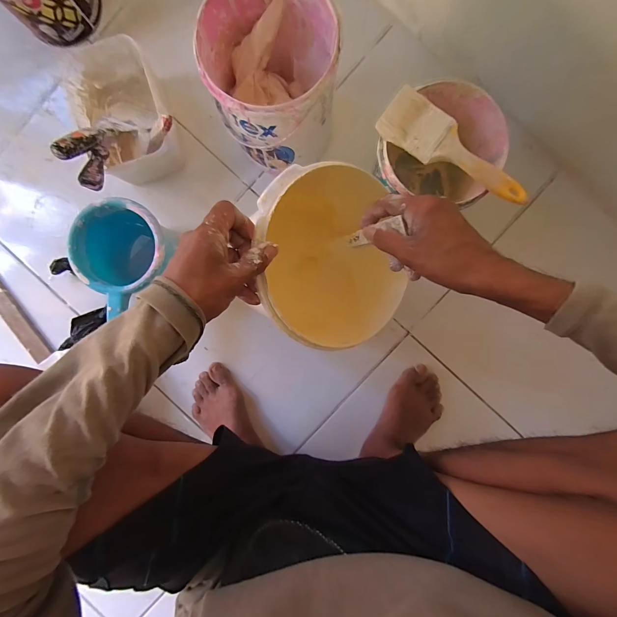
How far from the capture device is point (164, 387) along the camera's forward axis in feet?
1.836

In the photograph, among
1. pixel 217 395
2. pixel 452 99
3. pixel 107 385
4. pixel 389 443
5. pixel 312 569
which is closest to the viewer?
pixel 107 385

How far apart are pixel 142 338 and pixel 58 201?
576 mm

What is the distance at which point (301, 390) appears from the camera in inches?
22.54

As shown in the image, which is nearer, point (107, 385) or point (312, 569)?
point (107, 385)

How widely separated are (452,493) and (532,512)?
0.070 metres

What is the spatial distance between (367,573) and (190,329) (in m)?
0.250

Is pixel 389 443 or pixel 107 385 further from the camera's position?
pixel 389 443

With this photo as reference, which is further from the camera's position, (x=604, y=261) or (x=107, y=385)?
(x=604, y=261)

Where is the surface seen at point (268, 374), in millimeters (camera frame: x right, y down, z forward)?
(-76, 127, 569)

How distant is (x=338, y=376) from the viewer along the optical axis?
0.572 metres

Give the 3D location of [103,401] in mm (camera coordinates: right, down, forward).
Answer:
(-138, 62, 198)

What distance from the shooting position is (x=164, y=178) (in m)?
0.566

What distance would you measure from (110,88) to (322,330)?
0.606 metres

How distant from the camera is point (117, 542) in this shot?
27.2cm

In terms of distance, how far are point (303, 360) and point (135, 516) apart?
34.7cm

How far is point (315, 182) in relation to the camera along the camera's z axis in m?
0.442

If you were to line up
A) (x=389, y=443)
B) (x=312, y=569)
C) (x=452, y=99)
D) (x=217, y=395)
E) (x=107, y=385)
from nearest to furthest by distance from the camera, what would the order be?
(x=107, y=385) → (x=312, y=569) → (x=452, y=99) → (x=389, y=443) → (x=217, y=395)

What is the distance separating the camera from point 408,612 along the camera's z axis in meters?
0.203

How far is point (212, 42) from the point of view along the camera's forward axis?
1.321 ft

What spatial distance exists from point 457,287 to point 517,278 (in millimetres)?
43

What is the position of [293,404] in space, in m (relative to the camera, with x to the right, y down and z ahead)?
(-0.029, 0.184, 0.568)

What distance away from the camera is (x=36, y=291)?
0.574m
